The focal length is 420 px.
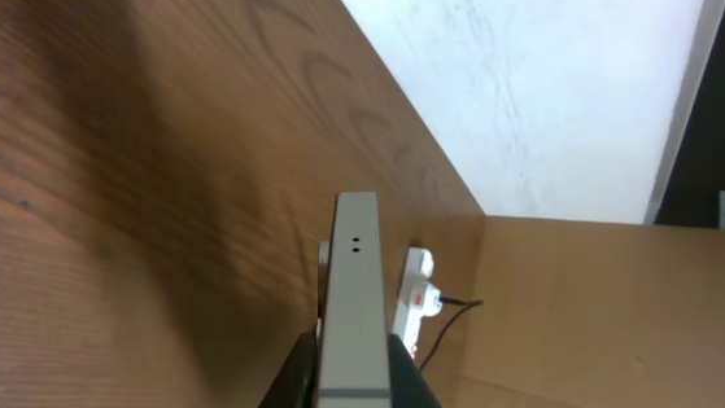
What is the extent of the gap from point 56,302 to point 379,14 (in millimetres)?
440

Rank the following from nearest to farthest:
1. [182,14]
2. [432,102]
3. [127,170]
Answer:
[127,170]
[182,14]
[432,102]

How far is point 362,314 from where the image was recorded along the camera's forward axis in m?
0.085

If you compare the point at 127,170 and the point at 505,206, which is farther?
the point at 505,206

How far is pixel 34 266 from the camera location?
246 mm

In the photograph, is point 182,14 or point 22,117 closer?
point 22,117

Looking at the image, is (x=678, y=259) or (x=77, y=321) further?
(x=678, y=259)

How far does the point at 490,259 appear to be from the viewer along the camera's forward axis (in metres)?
1.068

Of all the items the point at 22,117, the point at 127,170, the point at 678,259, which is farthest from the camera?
the point at 678,259

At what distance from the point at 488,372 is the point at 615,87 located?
69.7 cm

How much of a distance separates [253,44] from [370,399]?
1.235ft

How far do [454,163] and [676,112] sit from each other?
385 mm

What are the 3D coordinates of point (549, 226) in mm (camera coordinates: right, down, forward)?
(459, 54, 1033)

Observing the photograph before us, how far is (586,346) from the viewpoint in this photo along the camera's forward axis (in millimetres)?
904

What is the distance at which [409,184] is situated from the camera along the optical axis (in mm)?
703

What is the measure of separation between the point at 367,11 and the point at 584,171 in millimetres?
512

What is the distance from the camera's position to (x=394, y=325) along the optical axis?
661mm

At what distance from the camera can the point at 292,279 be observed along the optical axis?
1.488ft

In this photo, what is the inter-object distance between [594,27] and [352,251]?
1.588 ft

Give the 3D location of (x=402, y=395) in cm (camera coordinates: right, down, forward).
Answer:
(0.6, 3.0, 6.6)

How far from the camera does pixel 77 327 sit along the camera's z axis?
26.9cm

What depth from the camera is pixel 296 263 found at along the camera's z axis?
0.458 meters

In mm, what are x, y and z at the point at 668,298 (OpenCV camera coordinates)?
(636, 197, 867)
